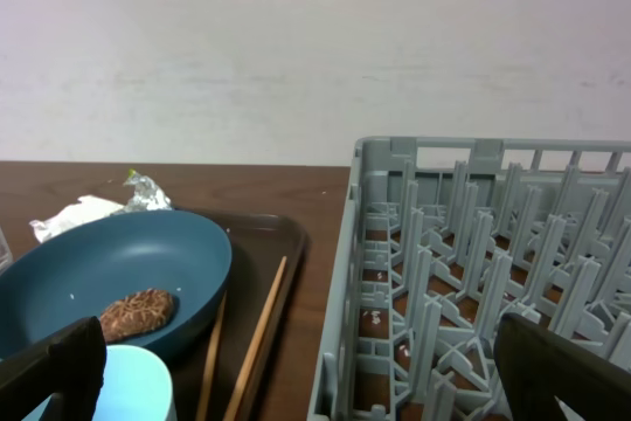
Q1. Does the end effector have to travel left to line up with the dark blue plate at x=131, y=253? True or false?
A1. true

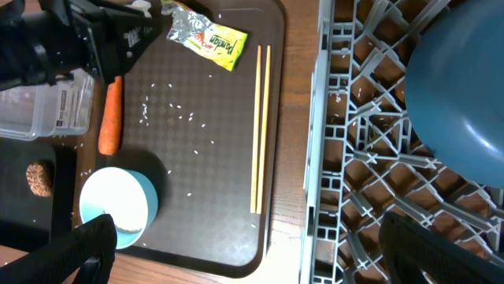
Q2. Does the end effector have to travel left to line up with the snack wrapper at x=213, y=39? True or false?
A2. true

